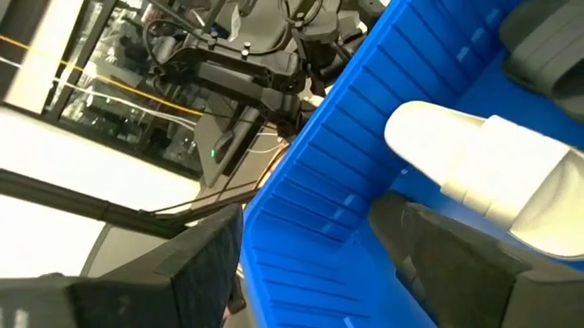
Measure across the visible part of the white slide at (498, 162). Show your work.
True size ≈ 9.2 cm
Endpoints: (475, 211), (516, 125)
Size in pixels = √((516 − 475)² + (211 − 125)²) = 95 px
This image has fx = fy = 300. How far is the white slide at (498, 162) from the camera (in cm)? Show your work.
Depth = focal length × true size ÷ size in pixels = 300 × 9.2 ÷ 95 = 29.1 cm
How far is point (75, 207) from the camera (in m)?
0.569
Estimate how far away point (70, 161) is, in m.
2.902
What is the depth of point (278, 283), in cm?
38.6
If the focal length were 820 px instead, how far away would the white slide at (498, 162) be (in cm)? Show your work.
Depth = focal length × true size ÷ size in pixels = 820 × 9.2 ÷ 95 = 79.4 cm
